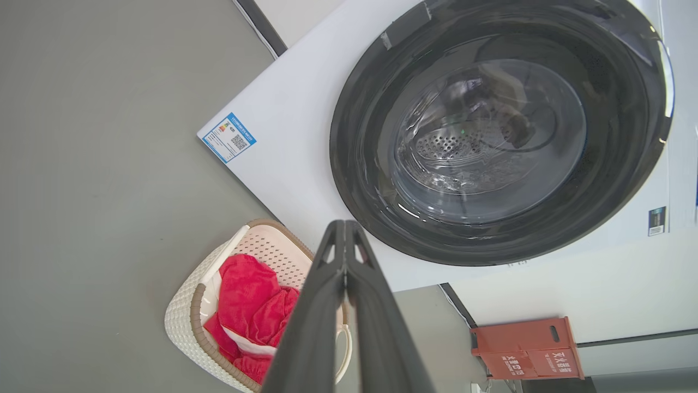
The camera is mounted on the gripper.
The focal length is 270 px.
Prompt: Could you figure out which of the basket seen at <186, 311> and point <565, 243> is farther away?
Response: Point <565, 243>.

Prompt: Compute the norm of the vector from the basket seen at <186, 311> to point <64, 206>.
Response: 236 millimeters.

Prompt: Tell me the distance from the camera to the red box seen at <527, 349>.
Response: 1291 millimeters.

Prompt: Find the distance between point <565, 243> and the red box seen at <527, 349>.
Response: 1212 millimeters.

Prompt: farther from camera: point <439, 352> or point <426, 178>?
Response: Point <439, 352>.

